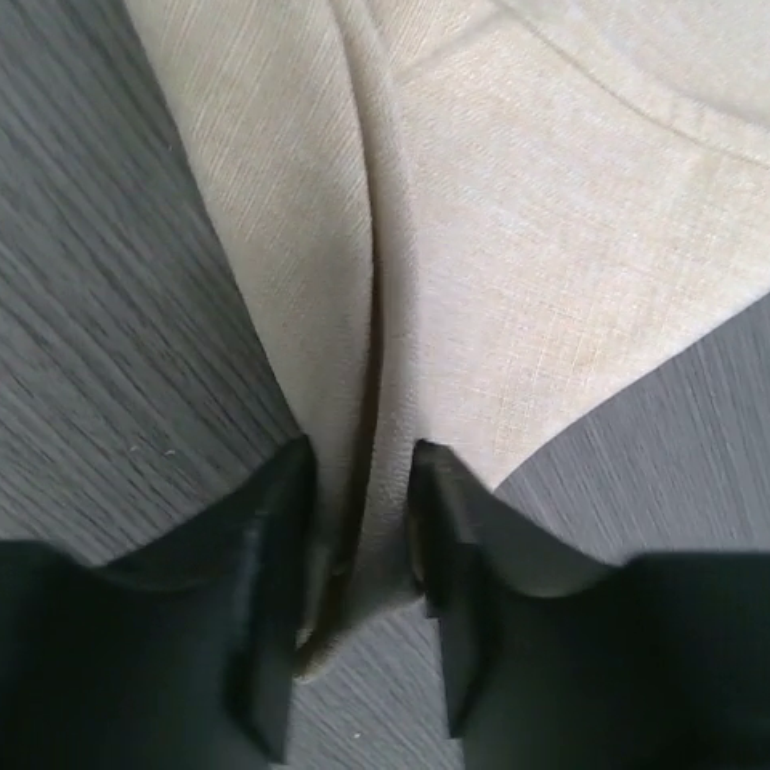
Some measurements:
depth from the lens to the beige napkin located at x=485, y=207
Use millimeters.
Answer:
about 162 mm
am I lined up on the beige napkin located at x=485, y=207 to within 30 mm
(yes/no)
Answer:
no
